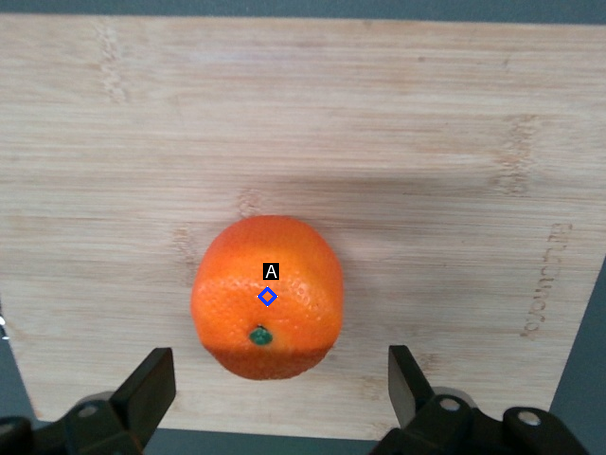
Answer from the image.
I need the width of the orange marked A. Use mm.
about 62 mm
